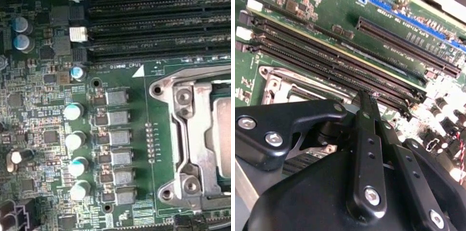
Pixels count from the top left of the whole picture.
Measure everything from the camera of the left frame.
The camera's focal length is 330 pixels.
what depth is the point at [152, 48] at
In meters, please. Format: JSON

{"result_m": 0.171}

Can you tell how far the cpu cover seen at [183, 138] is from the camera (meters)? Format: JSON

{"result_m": 0.169}

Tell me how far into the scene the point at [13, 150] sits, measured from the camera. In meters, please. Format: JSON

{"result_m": 0.184}

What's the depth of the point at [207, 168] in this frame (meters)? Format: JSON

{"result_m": 0.166}

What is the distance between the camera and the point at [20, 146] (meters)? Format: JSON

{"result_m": 0.185}

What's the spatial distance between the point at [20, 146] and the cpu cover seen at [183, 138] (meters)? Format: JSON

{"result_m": 0.086}

